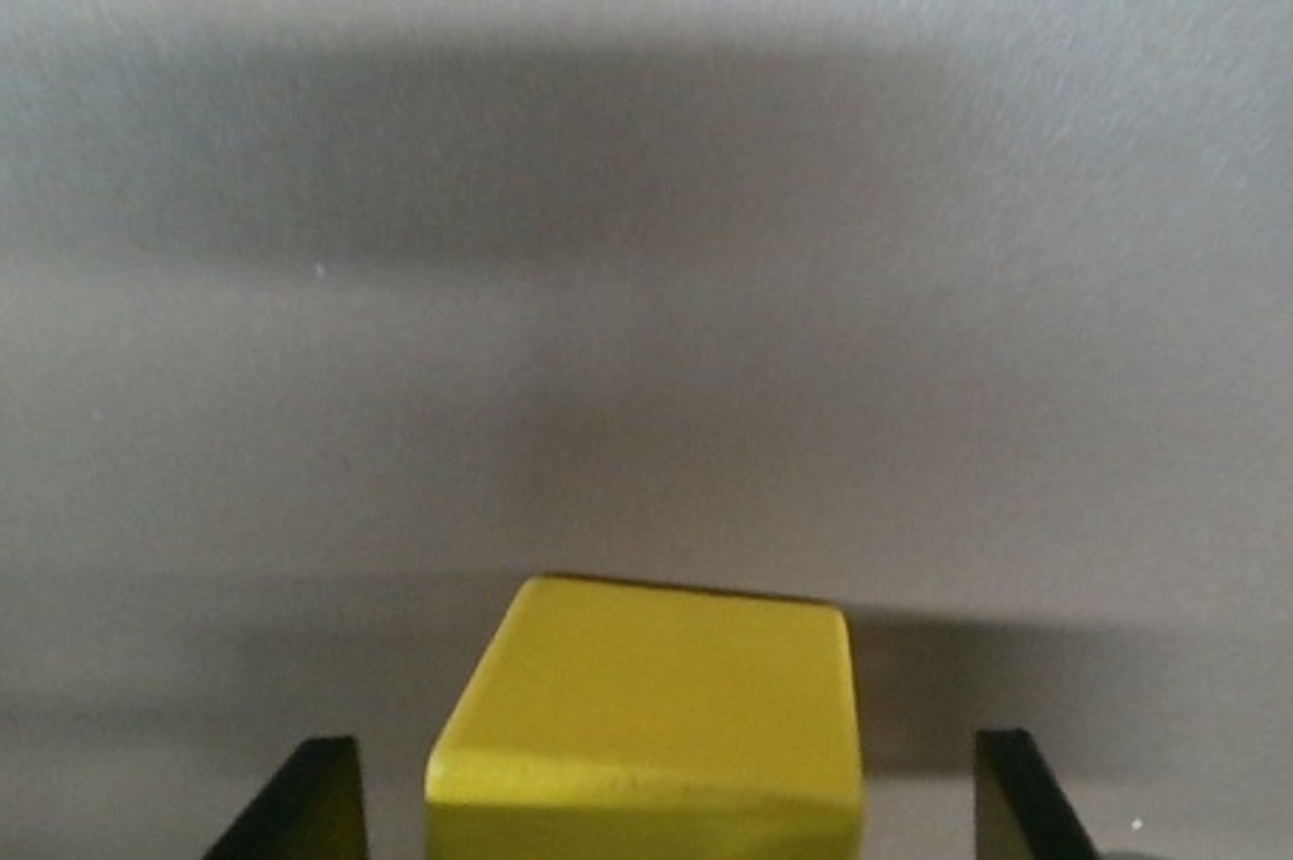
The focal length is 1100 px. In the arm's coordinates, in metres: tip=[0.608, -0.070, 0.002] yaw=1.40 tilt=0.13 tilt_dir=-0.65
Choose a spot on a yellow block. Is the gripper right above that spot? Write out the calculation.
Yellow block: at (643, 770)
Spot straight below the gripper: (670, 765)
Gap right in the picture ≈ 0.001 m
Gap up in the picture ≈ 0.018 m
Picture right, in the arm's axes = (cos(yaw), sin(yaw)) = (cos(1.40), sin(1.40)) = (0.170, 0.985)
Picture up, in the arm's axes = (-sin(yaw), cos(yaw)) = (-0.985, 0.170)
Move = gap right · picture right + gap up · picture up = 0.001 · (0.170, 0.985) + 0.018 · (-0.985, 0.170) = (-0.018, 0.004) m
Target = tip + move = (0.608, -0.070) + (-0.018, 0.004) = (0.590, -0.066) m
Length of the move = √((-0.018)² + 0.004²) = 0.018 m
Lined up (within 0.02 m)? 0.018 < 0.02, so yes
